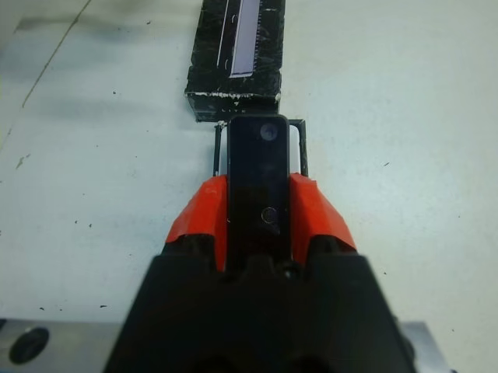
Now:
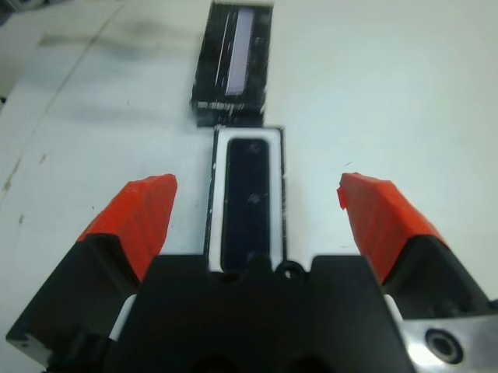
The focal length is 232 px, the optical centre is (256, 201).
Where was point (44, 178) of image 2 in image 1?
[22, 186]
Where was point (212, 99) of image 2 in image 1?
[213, 87]
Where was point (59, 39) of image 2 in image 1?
[39, 21]
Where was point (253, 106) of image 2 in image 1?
[264, 94]
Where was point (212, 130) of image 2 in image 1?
[214, 125]
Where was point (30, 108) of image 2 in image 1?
[6, 103]
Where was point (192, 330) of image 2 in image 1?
on the gripper
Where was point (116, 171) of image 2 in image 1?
[102, 177]
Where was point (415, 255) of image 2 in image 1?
on the gripper
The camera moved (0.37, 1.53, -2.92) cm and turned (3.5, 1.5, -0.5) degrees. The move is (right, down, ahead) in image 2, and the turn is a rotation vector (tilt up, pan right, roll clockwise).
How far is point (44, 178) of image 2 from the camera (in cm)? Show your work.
In image 1: (22, 186)
Lens distortion: too large to triangulate
Estimated depth ≈ 17.3 cm
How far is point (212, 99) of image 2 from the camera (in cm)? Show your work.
In image 1: (213, 87)
Lens distortion: small
Corrected for the turn = (213, 87) rotated by (-3.5, -1.5, 0.5) degrees = (209, 103)
Disparity in y = 103 - 99 = 4 px, too small to triangulate
Estimated depth ≈ 16.8 cm
